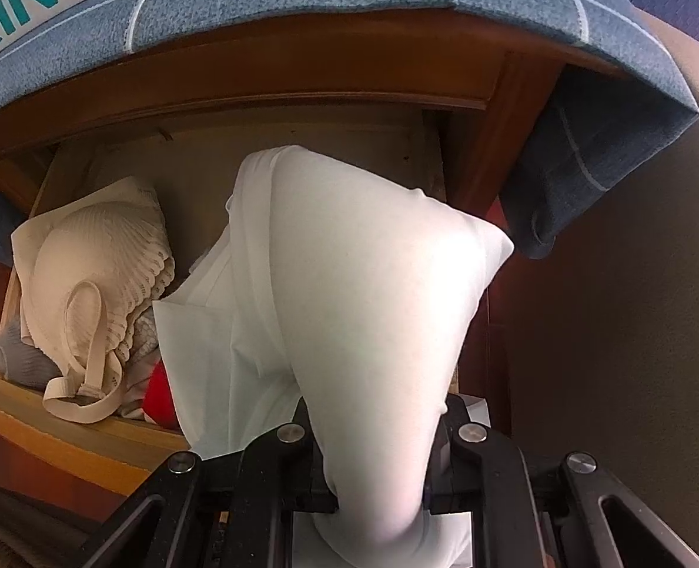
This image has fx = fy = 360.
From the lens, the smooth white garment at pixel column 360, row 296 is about 8 centimetres away.
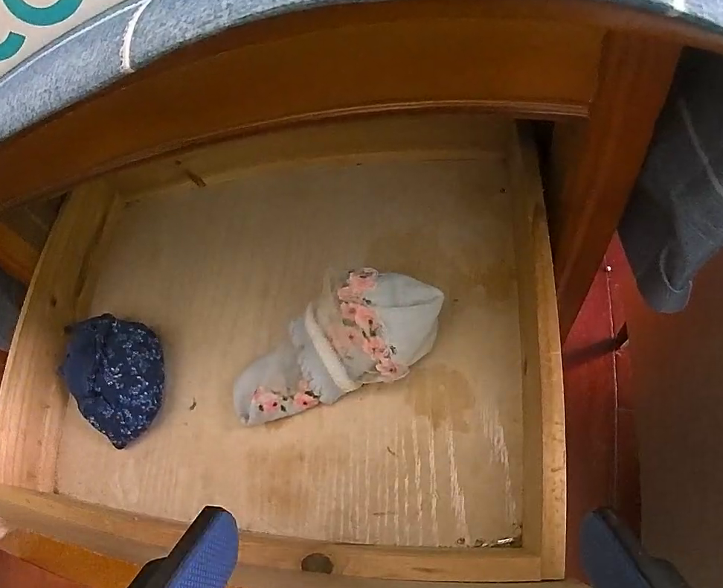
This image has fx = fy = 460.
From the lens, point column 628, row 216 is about 21 centimetres away.
